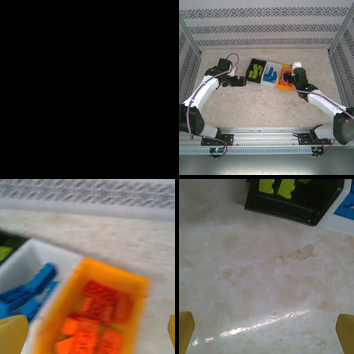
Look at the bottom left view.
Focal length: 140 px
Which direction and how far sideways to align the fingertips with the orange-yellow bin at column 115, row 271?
30 millimetres to the right
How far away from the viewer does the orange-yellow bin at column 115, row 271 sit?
Roughly 243 millimetres
